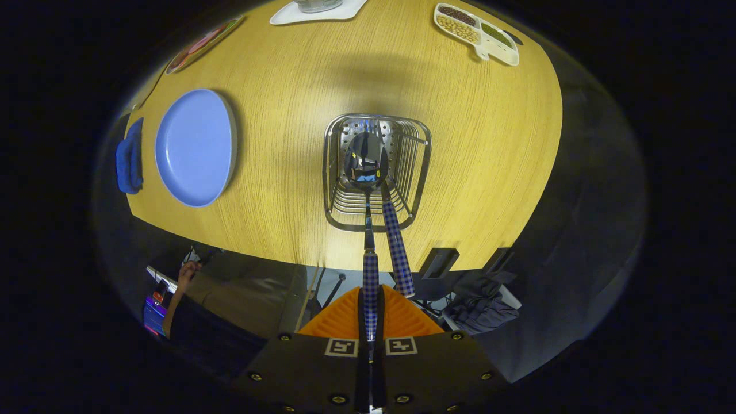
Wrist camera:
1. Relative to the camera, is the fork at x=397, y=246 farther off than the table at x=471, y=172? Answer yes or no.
No.
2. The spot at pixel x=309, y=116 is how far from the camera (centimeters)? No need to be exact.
19 centimeters.
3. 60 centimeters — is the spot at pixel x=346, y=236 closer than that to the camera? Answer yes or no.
Yes.
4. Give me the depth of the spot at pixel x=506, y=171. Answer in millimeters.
245 millimeters.
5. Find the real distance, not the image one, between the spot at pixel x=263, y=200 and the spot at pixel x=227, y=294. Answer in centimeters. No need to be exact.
33 centimeters.
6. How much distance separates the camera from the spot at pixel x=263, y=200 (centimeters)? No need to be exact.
24 centimeters.
